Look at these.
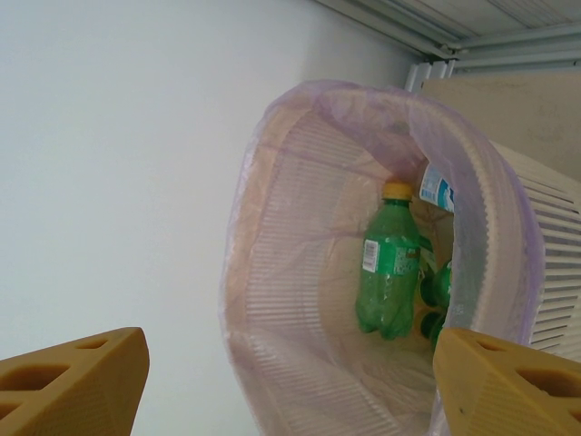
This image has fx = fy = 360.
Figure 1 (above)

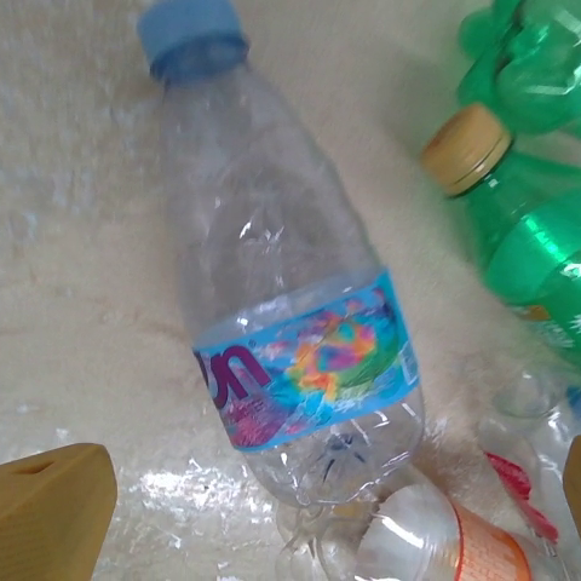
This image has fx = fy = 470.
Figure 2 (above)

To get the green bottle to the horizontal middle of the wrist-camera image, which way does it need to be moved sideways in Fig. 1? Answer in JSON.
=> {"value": "left"}
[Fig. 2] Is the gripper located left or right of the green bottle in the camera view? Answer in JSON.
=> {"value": "left"}
